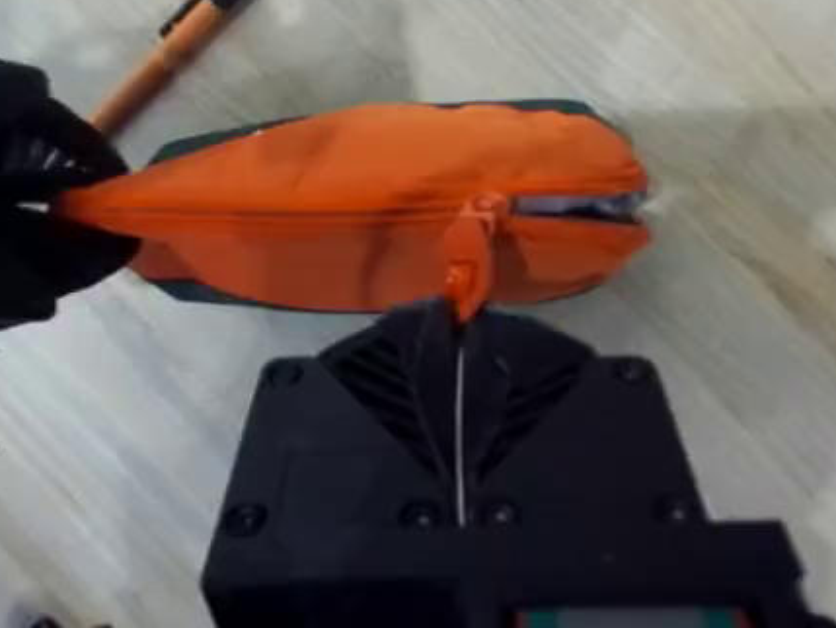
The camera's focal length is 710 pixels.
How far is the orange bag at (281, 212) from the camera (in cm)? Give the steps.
Real size ≈ 19.5 cm
Edges: (71, 216), (634, 207)
Size in pixels = sqrt((634 - 71)^2 + (216 - 207)^2) = 563 px
Distance = focal length * real size / size in pixels = 710 * 19.5 / 563 = 24.6 cm
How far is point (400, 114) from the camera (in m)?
0.24
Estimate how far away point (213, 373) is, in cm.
35.8
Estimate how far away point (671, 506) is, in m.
0.11
